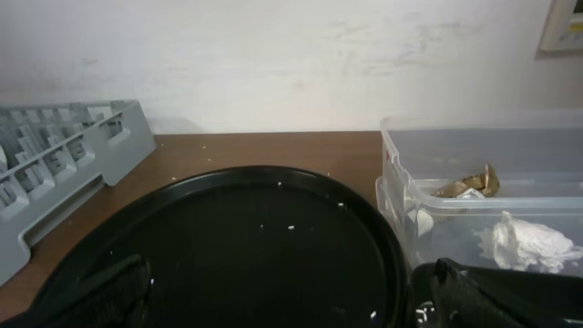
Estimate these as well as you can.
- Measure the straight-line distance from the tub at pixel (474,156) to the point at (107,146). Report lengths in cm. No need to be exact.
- 57 centimeters
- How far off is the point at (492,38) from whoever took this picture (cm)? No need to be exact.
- 51 centimeters
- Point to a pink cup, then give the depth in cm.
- I can't spot any pink cup.
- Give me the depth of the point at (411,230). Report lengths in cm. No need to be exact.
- 28 centimeters
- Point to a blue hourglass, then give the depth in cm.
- This image doesn't seem to have a blue hourglass in it.
